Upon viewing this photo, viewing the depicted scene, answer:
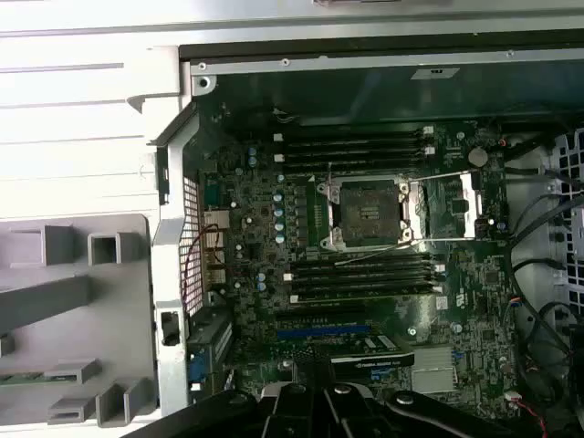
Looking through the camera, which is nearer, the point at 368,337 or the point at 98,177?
the point at 368,337

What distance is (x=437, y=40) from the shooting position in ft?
0.711

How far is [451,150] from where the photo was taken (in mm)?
369

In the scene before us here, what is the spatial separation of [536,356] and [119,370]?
0.433 m

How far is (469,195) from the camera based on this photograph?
317 millimetres

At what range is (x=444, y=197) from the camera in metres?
0.368

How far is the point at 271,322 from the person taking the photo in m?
0.360

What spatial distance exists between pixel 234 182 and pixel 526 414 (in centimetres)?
37.3

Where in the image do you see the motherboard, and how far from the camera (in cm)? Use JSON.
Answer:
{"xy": [265, 210], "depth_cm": 36.2}

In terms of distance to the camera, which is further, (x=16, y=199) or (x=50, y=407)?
(x=16, y=199)

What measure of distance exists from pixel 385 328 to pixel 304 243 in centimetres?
11.9

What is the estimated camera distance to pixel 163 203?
227mm

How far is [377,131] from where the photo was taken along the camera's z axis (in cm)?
36.5

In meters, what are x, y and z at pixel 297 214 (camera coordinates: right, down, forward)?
(0.007, -0.008, 0.357)

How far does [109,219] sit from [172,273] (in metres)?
0.206

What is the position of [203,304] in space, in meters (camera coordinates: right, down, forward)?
(-0.077, 0.073, 0.323)

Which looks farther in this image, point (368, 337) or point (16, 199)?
point (16, 199)

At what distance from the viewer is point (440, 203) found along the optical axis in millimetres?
367
